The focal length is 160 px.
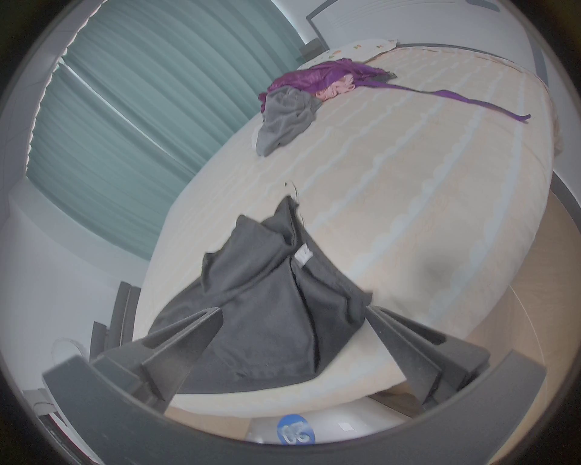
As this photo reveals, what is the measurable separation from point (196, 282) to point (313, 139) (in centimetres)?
39.3

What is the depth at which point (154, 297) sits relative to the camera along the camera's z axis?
44.2cm

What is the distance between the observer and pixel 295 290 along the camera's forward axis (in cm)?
15.3

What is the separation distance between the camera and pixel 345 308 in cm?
12.2

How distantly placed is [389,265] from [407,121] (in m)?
0.246

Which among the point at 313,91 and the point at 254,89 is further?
the point at 254,89

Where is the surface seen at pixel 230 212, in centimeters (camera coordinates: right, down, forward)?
(-14.5, -4.8, 36.4)

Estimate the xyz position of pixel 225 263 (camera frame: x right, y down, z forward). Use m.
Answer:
(-0.102, 0.050, 0.237)

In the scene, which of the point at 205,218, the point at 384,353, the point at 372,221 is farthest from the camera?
the point at 205,218

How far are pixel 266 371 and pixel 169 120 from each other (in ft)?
5.672

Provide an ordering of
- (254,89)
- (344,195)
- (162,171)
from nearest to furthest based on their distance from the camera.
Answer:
1. (344,195)
2. (254,89)
3. (162,171)

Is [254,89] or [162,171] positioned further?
[162,171]

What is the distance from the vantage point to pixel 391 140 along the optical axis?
189 mm

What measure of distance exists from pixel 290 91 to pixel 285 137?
140mm

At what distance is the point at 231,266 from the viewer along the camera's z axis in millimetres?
228

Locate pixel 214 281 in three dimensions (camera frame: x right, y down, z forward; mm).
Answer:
(-125, 82, 238)

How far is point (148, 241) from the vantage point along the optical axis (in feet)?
5.816

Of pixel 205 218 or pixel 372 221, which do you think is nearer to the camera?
pixel 372 221

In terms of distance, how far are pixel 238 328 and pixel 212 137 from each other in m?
1.555

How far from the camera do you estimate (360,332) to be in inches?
4.39

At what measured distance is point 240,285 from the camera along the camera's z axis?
199 mm

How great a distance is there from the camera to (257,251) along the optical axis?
0.207 m

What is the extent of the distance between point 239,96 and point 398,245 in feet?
5.340
